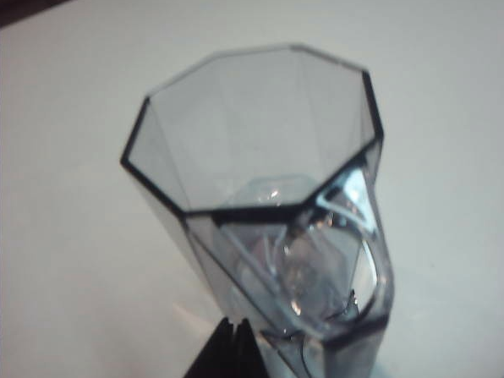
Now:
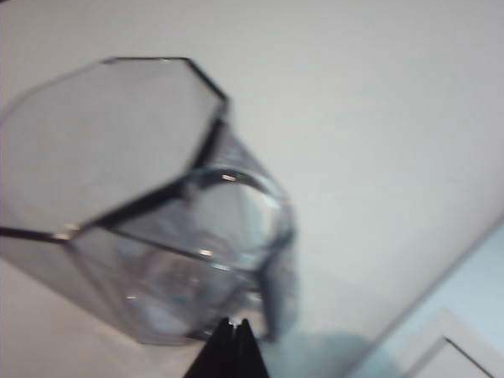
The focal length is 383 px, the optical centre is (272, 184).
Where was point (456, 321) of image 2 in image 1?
out of view
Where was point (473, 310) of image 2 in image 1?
out of view
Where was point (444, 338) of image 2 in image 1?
out of view
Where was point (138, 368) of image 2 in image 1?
hidden
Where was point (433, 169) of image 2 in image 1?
out of view
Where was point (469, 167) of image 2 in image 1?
out of view
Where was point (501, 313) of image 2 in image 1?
out of view
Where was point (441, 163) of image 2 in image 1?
out of view
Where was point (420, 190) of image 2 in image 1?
out of view
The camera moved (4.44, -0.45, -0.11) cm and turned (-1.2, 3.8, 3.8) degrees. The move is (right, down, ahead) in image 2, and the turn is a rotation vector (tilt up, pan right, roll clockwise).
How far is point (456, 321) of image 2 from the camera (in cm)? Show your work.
Match in image 1: out of view, so can't triangulate
Depth: about 14.3 cm
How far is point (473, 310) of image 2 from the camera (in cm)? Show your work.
Match in image 1: out of view, so can't triangulate
Depth: about 14.4 cm
